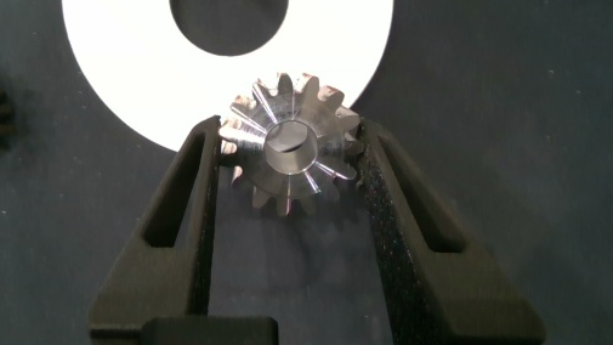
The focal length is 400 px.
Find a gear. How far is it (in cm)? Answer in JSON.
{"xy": [288, 143], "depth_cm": 11.0}
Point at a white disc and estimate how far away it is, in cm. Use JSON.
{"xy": [166, 84], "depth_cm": 16.5}
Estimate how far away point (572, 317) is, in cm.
18.8
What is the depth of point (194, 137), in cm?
10.6
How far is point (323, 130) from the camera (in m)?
0.110
